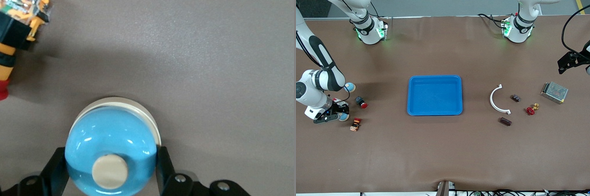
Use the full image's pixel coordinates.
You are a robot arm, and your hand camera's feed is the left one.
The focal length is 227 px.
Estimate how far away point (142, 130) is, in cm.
13.4
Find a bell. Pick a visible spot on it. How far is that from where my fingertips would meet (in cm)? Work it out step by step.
Where the fingertips would meet: pixel (111, 157), depth ≈ 16.4 cm
Bell: pixel (111, 158), depth ≈ 12.2 cm
Ahead = object depth - fingertip depth = 12.2 - 16.4 = -4.2 cm
Right of the fingertips ≈ 0.3 cm
Down from the fingertips ≈ -1.5 cm
Distance = √(ahead² + right² + down²) = √((-4.2)² + 0.3² + (-1.5)²) = 4.5 cm
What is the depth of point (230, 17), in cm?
16.2
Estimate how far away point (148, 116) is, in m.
0.15
